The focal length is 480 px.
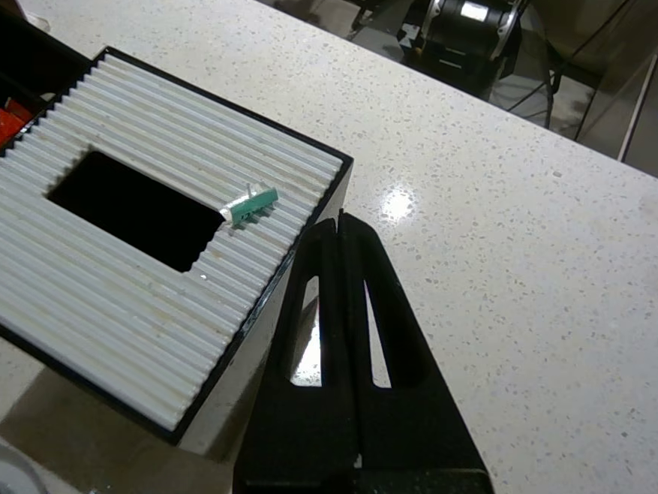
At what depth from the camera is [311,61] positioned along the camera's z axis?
44.6 cm

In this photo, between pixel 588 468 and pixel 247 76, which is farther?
pixel 247 76

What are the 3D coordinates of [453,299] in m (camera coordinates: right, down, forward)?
(0.088, 0.037, 0.353)

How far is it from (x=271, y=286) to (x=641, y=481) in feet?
0.94

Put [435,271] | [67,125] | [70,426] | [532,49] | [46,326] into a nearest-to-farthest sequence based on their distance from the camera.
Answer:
[46,326], [67,125], [70,426], [435,271], [532,49]

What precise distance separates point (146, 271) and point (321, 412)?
12.1cm

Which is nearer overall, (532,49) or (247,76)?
(247,76)

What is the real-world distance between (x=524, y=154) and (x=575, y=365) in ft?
0.58

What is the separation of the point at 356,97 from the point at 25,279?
1.071 ft

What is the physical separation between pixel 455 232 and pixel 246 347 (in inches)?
9.38

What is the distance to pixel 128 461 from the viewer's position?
281 millimetres

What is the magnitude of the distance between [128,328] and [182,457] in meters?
0.15

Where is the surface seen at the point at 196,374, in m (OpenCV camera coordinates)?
(-0.045, 0.043, 0.162)

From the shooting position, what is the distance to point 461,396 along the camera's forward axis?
1.059 ft

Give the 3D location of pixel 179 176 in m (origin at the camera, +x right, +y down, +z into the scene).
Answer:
(-0.062, -0.029, 0.198)

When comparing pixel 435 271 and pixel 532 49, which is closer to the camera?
pixel 435 271

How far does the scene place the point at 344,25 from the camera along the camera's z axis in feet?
5.13

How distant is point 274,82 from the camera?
0.43 m

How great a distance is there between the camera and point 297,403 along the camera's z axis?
7.9 cm

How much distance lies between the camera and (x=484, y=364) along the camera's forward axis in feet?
1.09

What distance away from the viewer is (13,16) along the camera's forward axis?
29.9 centimetres

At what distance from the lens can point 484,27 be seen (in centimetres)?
107.5

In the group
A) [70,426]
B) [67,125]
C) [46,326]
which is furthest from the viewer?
[70,426]
